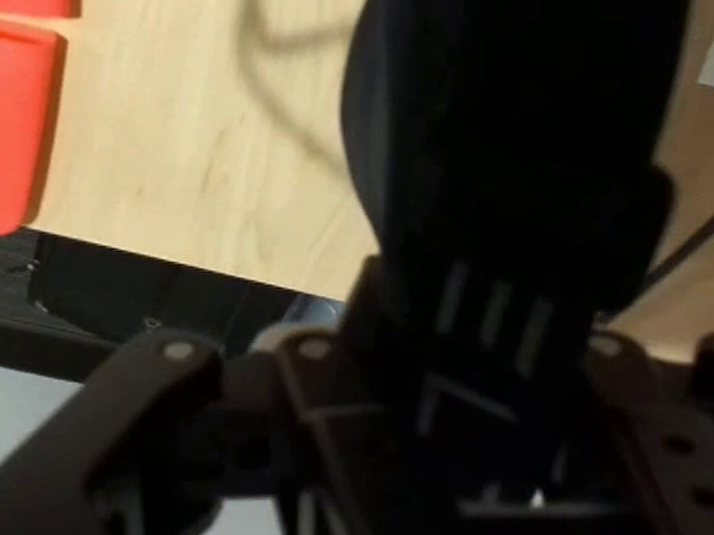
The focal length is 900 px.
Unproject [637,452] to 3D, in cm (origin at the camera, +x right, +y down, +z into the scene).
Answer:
(3.1, 2.1, 10.8)

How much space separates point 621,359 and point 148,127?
320mm

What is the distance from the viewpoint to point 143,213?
0.440 m

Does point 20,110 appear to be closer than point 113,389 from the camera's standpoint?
No

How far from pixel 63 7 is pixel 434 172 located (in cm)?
29.5

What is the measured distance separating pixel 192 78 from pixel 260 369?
0.986 feet

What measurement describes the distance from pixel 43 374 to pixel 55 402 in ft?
0.187

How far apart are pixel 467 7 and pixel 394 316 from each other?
0.139ft

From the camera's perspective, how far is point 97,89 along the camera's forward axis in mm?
399

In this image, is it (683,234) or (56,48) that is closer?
(56,48)

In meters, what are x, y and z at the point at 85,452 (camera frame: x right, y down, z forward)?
(-0.031, 0.021, 0.102)

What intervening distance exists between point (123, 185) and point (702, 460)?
0.365 meters

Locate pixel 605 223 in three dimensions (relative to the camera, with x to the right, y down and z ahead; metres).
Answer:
(0.031, -0.006, 0.118)

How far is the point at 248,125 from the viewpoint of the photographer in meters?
0.418

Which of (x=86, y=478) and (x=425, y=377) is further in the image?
(x=425, y=377)

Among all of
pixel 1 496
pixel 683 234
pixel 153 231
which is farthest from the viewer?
pixel 683 234

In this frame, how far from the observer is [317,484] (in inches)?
3.81

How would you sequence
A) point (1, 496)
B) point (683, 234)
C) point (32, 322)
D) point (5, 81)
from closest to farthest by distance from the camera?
point (1, 496) → point (5, 81) → point (683, 234) → point (32, 322)

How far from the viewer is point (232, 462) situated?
0.118m

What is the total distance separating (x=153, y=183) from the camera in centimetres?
43.0

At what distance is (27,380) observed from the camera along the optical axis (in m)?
1.369

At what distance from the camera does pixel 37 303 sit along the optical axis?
4.211 feet

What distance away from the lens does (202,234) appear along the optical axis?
45.2cm
